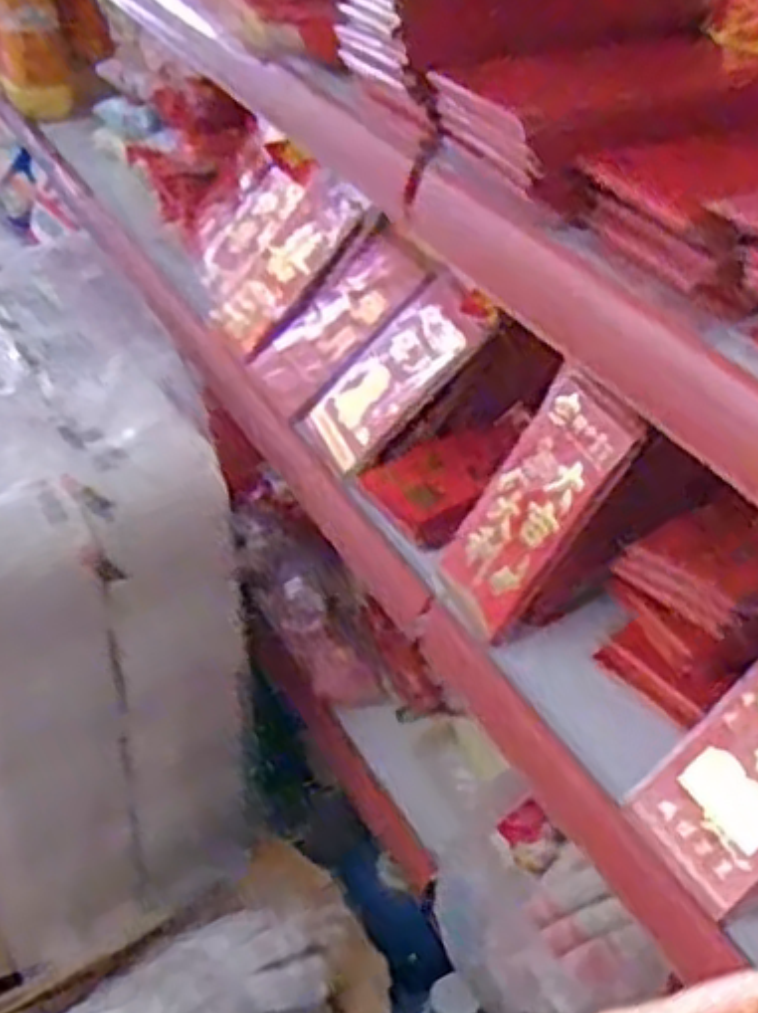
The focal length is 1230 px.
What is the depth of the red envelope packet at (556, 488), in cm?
76.9
